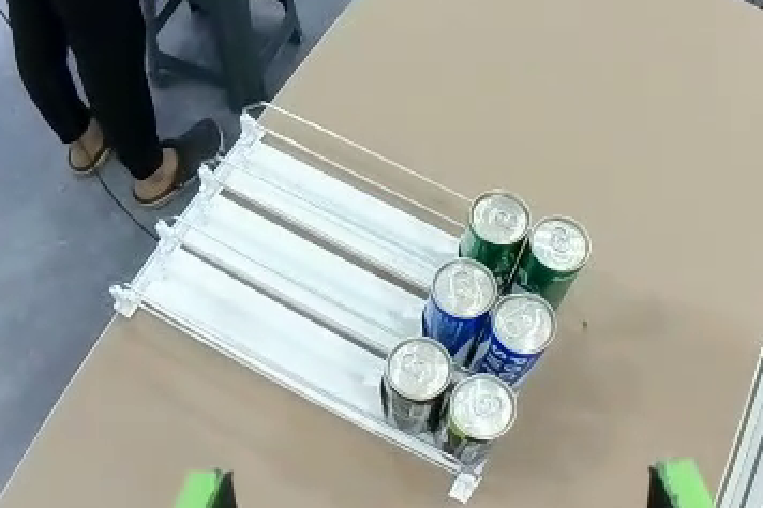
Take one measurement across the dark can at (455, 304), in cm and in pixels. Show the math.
Real size ≈ 4.8 cm
Endpoints: (430, 295), (488, 317)
Size in the image = √((488 − 430)² + (317 − 295)²) = 62 px
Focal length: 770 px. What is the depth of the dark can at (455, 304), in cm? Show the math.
Distance from the camera = focal length × real size ÷ size in the image = 770 × 4.8 ÷ 62 = 59.6 cm
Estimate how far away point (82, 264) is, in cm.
165.1
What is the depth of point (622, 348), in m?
0.748
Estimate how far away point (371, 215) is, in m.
0.777
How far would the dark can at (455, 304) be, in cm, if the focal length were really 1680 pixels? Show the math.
Distance from the camera = focal length × real size ÷ size in the image = 1680 × 4.8 ÷ 62 = 130.1 cm
